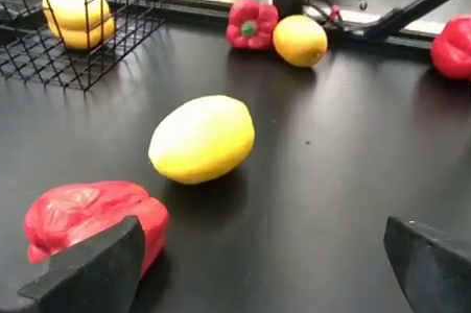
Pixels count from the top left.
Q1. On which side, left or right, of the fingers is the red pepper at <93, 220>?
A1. Left.

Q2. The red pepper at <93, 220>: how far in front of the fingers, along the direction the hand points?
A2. Approximately 2.5in.

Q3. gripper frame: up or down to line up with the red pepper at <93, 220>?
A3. Down.

